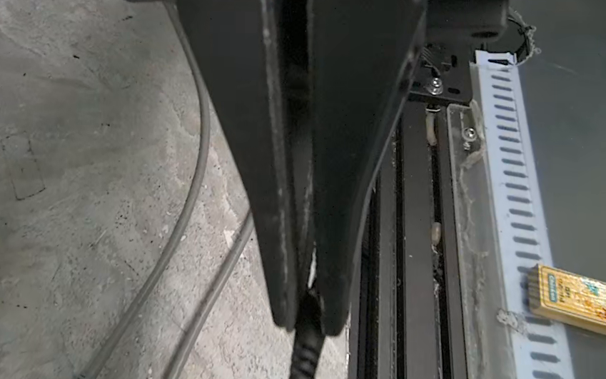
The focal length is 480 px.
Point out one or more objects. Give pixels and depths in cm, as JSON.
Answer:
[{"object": "plug", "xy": [305, 351], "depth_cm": 11.8}, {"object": "yellow card", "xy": [579, 303], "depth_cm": 32.5}]

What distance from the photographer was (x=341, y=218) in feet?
0.343

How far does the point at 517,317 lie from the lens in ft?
1.089

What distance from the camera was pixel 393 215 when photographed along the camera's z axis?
14.42 inches

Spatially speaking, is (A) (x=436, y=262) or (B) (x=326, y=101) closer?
(B) (x=326, y=101)

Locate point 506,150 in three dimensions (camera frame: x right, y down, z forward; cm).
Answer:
(16.9, -3.1, 40.2)

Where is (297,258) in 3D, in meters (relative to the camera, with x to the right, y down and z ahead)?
(-0.001, 0.015, 0.115)

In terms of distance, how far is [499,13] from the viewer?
0.124 m

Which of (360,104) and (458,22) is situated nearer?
(360,104)

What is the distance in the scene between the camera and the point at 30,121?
0.362 m

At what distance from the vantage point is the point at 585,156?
1.341 ft

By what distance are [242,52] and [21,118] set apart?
33.9cm

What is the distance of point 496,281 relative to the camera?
0.344 metres

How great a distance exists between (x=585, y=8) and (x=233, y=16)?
0.546 metres

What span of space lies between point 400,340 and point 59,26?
37.1 cm

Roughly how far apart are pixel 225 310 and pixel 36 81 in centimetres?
23.8

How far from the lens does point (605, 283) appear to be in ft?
1.161

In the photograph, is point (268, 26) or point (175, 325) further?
point (175, 325)
